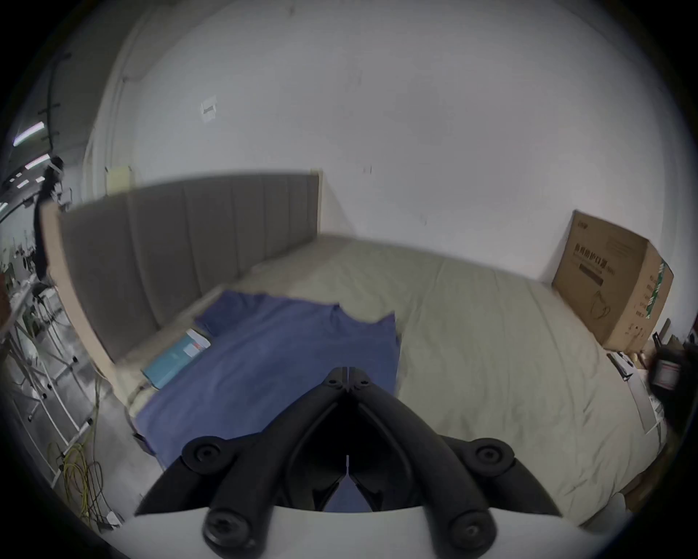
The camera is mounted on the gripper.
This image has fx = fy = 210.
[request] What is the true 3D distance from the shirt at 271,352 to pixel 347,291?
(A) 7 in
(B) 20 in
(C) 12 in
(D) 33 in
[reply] (C) 12 in
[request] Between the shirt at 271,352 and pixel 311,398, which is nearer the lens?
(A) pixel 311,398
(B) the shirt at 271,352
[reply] (A) pixel 311,398
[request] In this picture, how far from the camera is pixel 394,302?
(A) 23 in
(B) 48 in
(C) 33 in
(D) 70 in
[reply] (A) 23 in
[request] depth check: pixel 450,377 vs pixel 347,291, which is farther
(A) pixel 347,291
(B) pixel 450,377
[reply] (A) pixel 347,291
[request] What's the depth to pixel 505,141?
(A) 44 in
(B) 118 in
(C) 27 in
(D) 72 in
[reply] (C) 27 in
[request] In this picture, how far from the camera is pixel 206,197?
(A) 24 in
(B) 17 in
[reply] (B) 17 in
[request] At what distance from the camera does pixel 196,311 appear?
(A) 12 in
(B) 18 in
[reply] (B) 18 in
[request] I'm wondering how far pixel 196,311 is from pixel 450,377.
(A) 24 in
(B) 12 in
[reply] (A) 24 in
